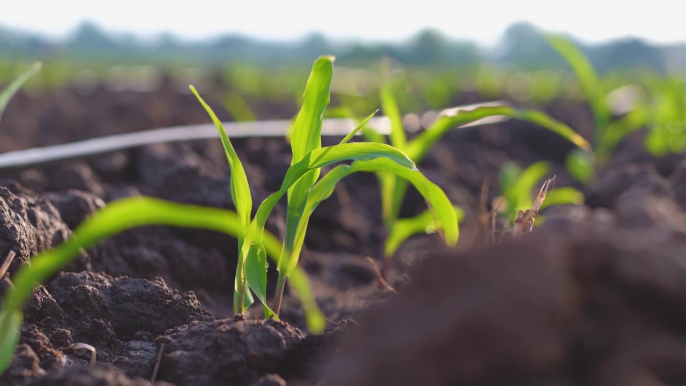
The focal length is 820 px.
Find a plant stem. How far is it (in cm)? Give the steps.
Pixel: (240, 286)
Edges: (239, 313), (241, 253)
Size in pixels = √((241 − 239)² + (313 − 253)²) = 60 px
True size ≈ 3.7 cm
Distance from the camera = focal length × true size / size in pixels = 820 × 3.7 / 60 = 50.6 cm
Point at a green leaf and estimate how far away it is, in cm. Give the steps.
Pixel: (238, 201)
Edges: (195, 88), (244, 310)
Size in pixels = √((244 − 195)² + (310 − 88)²) = 227 px
True size ≈ 13.8 cm
Distance from the camera = focal length × true size / size in pixels = 820 × 13.8 / 227 = 49.9 cm
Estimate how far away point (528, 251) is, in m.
0.345
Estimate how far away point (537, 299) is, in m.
0.334
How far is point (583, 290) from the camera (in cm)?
35.4
